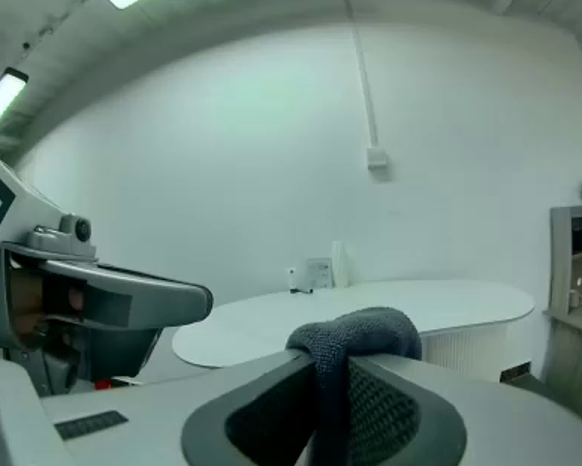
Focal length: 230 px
From the camera, how far is the cloth at 347,342? Roughly is fine.
Answer: 9 cm
I'd like the distance from the camera to pixel 428,255. Roughly is fine.
Answer: 95 cm
Can you see whether pixel 195,56 or the tabletop at 394,297 is farther from the camera?
Answer: pixel 195,56
Camera-to-pixel 291,173 range? Roughly is fine.
Answer: 108 cm
In this picture, how far from the camera is pixel 291,95? Roughly is fine.
Answer: 108 cm
Give me the depth of pixel 358,74. Roughly is fine.
Answer: 100 cm
